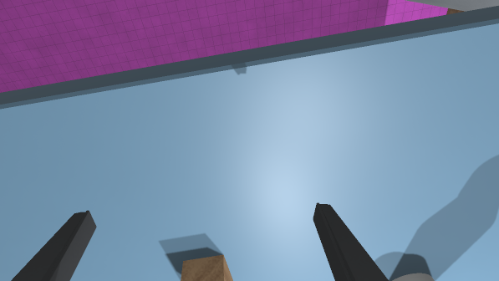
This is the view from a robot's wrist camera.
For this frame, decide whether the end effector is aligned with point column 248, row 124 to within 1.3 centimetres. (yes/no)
No.

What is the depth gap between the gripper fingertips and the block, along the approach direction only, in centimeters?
5.5 centimetres.

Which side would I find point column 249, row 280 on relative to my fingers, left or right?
Right.

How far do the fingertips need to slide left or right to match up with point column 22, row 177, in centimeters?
13.7 centimetres left.

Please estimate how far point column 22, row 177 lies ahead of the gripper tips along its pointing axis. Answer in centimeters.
7.5 centimetres.

